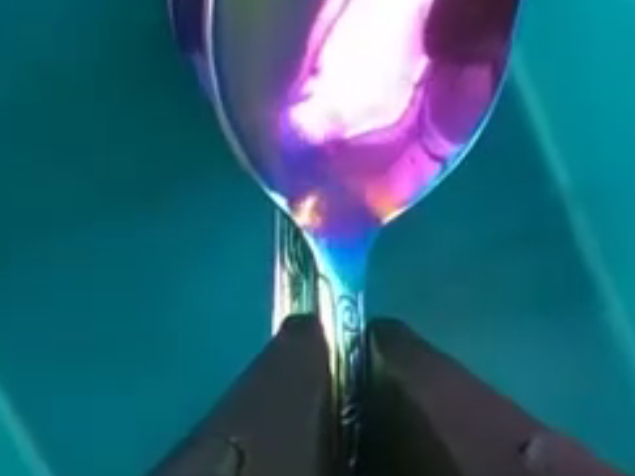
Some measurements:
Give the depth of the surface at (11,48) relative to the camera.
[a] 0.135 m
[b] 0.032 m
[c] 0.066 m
a
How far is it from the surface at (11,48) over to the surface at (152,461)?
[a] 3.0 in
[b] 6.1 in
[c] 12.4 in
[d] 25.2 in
a
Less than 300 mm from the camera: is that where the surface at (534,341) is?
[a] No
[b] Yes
b
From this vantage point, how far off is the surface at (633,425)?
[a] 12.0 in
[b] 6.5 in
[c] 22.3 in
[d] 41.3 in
b
